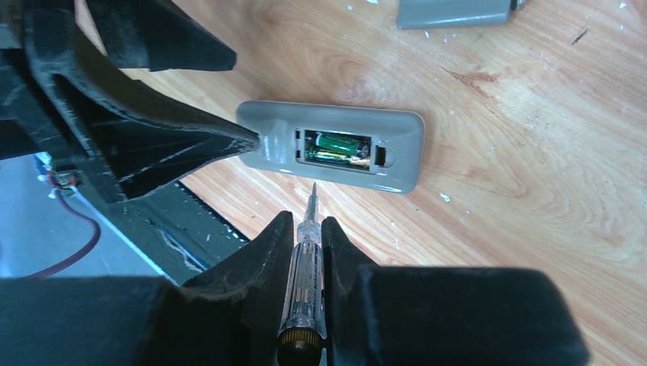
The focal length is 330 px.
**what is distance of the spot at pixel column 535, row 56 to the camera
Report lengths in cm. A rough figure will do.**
The spot at pixel column 535, row 56 sits about 16 cm away.

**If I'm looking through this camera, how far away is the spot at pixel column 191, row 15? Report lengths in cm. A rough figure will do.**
Depth: 25 cm.

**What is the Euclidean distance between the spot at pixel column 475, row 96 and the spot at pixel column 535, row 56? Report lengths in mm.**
~32 mm

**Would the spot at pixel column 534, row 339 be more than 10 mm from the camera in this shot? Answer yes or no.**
Yes

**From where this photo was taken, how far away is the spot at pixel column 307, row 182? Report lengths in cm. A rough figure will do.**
Its depth is about 25 cm.

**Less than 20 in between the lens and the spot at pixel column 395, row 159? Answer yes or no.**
Yes

